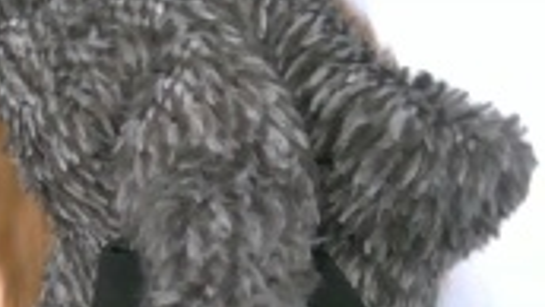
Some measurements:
Depth to the spot at <413, 226>, please. Measure in centimeters. Roughly is fine.
Around 10 centimeters.

Depth to the grey garment @ <229, 96>, please. Measure in centimeters. Roughly is fine.
Around 10 centimeters.

Depth to the spot at <511, 251>, please. Measure in centimeters. Roughly is fine.
Around 25 centimeters.

